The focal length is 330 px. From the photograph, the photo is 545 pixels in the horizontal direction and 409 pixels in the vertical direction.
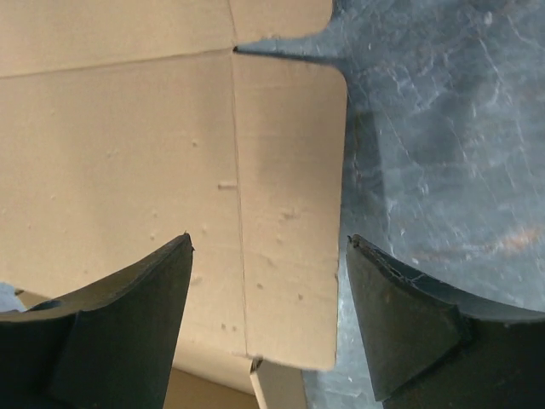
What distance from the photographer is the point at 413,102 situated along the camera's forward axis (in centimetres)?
14.8

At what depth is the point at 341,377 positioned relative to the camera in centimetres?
29.2

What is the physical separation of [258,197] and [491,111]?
0.113 meters

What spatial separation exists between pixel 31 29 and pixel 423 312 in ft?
0.870

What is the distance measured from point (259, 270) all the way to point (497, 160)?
129mm

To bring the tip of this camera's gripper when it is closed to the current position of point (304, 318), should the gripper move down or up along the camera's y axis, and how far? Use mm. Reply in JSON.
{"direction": "down", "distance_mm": 44}

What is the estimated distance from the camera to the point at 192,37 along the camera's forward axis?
17.1cm

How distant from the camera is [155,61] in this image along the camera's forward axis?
7.33 inches

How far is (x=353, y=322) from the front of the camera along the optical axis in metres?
0.245

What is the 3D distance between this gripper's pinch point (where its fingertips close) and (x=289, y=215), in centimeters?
2.8

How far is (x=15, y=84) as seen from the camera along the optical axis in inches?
9.48

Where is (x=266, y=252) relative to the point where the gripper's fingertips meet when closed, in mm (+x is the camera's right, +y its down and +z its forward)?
(-1, 9, 33)

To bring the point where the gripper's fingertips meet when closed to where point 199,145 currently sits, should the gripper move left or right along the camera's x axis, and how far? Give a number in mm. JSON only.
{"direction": "left", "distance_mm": 40}

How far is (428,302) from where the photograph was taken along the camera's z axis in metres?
0.076

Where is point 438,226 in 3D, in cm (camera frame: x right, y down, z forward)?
(8.8, 1.1, 17.7)

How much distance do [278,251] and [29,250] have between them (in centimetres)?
23.1

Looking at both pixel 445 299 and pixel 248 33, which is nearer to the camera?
pixel 445 299

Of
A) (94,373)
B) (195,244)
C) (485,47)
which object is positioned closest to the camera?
(94,373)

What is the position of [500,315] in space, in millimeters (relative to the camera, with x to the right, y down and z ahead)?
(42, 20, 61)

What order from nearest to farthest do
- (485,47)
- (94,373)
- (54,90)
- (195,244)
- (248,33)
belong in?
(94,373), (485,47), (248,33), (195,244), (54,90)

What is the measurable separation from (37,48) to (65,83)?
26 millimetres

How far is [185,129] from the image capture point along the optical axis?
0.630 ft

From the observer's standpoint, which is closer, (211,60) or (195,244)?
(211,60)

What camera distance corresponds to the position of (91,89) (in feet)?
0.703

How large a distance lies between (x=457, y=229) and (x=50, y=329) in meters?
0.180

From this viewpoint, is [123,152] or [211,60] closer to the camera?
[211,60]

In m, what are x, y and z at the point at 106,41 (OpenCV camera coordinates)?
(-0.097, -0.096, 0.192)
